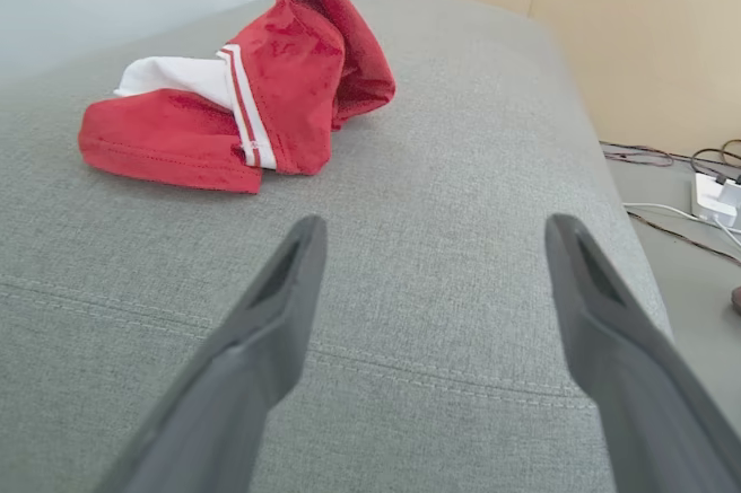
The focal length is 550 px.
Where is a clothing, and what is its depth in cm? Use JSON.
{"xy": [216, 117], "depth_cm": 33.0}
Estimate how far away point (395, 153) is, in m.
0.387
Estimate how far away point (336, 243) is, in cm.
30.4
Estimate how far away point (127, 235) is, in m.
0.284
